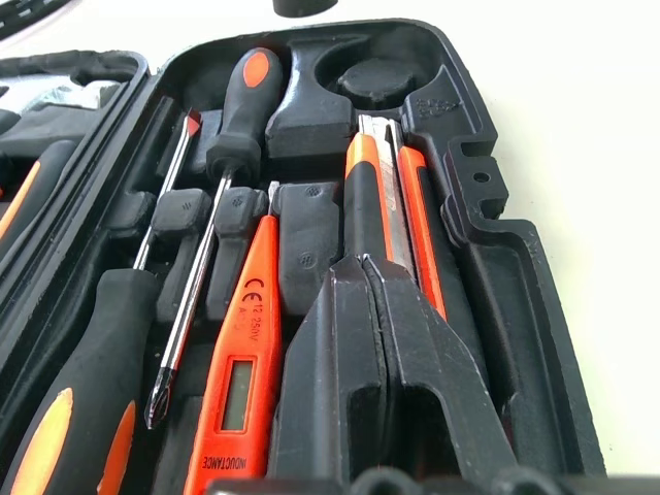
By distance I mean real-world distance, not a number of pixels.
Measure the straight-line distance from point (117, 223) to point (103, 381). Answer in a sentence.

The actual distance between point (117, 223) and point (103, 381) is close to 5.8 centimeters.

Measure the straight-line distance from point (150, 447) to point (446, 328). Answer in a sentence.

The actual distance between point (150, 447) and point (446, 328) is close to 8.2 centimeters.

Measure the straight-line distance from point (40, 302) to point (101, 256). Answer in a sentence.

The actual distance between point (40, 302) and point (101, 256) is close to 2.3 centimeters.

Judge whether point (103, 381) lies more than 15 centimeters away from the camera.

no

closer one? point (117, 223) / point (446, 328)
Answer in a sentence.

Comparing point (117, 223) with point (446, 328), the nearer to the camera is point (446, 328).

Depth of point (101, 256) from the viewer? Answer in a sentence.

The camera's distance to point (101, 256) comes out to 13.2 centimeters.

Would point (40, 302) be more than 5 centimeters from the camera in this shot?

yes

